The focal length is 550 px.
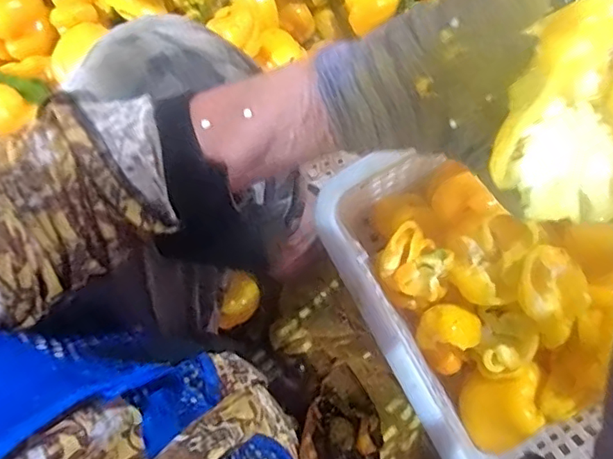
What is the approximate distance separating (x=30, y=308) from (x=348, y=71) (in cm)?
20.6

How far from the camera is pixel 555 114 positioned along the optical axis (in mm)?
237

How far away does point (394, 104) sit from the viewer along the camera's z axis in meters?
0.269

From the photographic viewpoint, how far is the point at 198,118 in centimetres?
29.4

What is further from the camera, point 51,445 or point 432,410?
point 432,410

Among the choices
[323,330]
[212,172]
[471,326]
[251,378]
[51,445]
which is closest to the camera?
[51,445]

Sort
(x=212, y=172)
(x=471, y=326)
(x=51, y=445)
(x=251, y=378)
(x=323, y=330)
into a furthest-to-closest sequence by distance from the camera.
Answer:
(x=323, y=330) > (x=471, y=326) > (x=251, y=378) > (x=212, y=172) > (x=51, y=445)

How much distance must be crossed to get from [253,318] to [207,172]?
0.462m

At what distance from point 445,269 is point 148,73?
1.114 ft

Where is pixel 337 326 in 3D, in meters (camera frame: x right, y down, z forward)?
(0.045, 0.121, 0.720)

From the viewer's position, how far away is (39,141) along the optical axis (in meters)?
0.302

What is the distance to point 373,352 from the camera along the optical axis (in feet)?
2.312

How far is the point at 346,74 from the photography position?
265mm

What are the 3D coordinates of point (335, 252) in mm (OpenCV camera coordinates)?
(26, 17, 443)

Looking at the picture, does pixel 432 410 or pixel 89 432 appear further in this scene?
pixel 432 410

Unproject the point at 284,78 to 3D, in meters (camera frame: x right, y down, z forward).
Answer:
(-0.010, -0.079, 0.287)

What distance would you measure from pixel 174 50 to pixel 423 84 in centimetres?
16.2

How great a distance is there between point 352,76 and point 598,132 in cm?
12.1

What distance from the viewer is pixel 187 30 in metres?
0.357

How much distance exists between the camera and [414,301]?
59.6cm

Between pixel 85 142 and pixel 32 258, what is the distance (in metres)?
0.063

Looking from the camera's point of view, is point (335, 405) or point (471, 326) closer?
point (471, 326)

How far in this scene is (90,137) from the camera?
0.976ft
